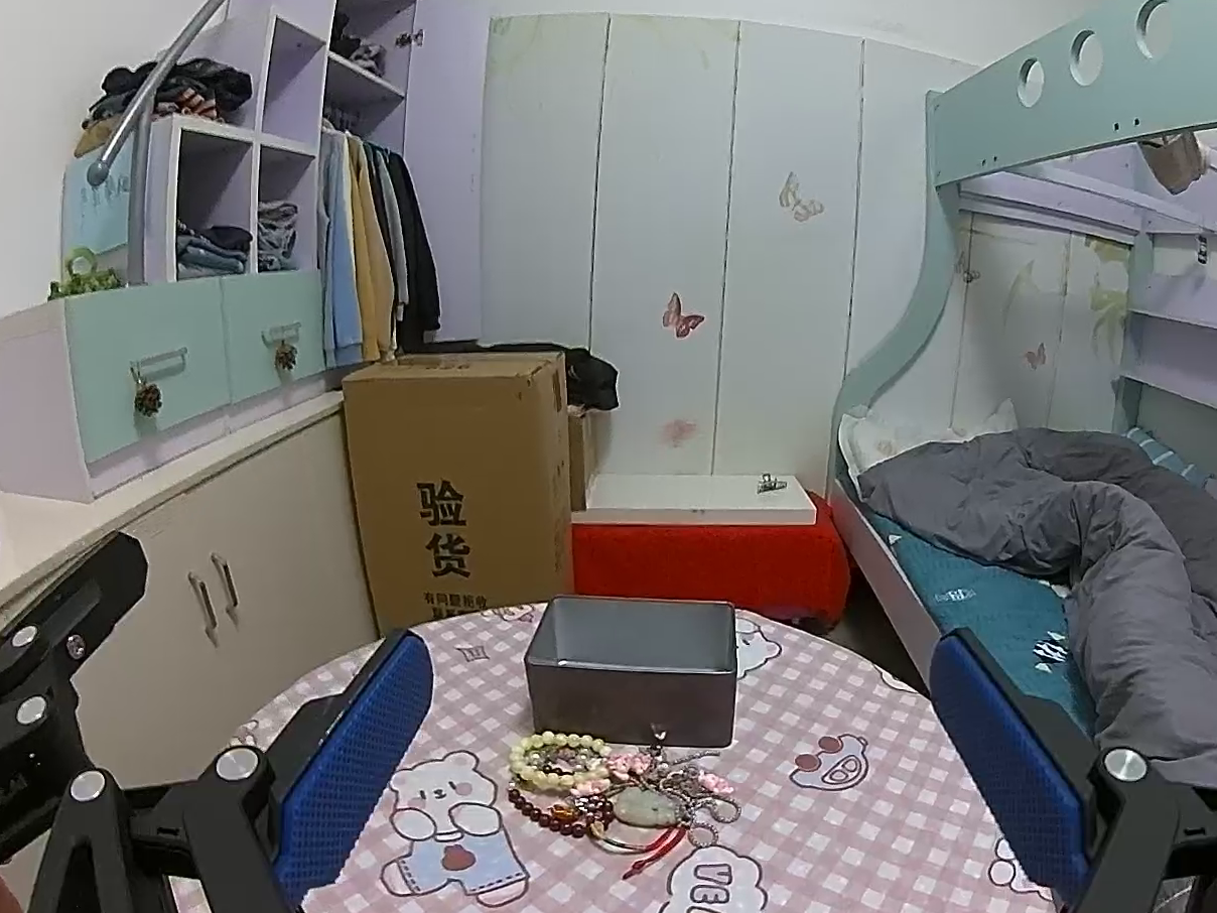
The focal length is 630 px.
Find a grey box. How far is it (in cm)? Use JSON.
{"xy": [617, 669], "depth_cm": 38.9}
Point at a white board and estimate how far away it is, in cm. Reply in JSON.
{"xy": [795, 142], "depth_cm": 167.7}
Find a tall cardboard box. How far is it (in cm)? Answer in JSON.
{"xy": [459, 442], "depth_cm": 119.3}
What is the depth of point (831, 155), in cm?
168.8
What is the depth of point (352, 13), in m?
1.372
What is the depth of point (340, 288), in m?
1.225
